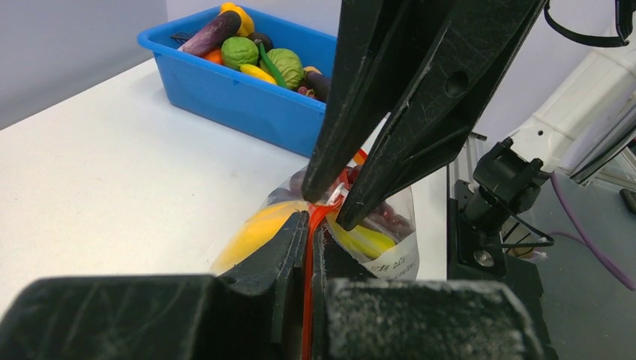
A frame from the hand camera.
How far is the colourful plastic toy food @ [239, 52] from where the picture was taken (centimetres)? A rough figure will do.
60 centimetres.
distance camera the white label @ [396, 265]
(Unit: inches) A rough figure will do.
7 inches.
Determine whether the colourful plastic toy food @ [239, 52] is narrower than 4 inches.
Yes.
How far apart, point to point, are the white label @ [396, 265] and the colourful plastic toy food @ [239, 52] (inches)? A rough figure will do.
22 inches.
